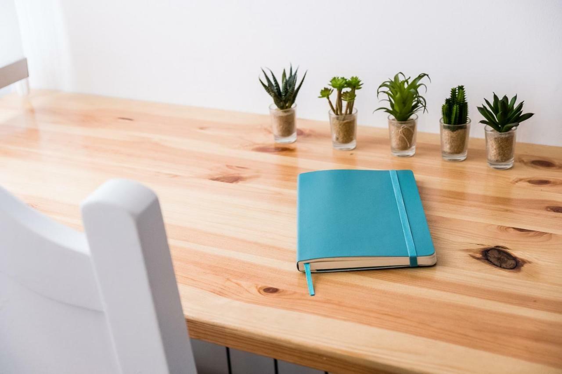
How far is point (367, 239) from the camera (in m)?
0.90
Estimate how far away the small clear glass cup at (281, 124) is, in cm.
126.8
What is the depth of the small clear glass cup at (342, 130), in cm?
121.6
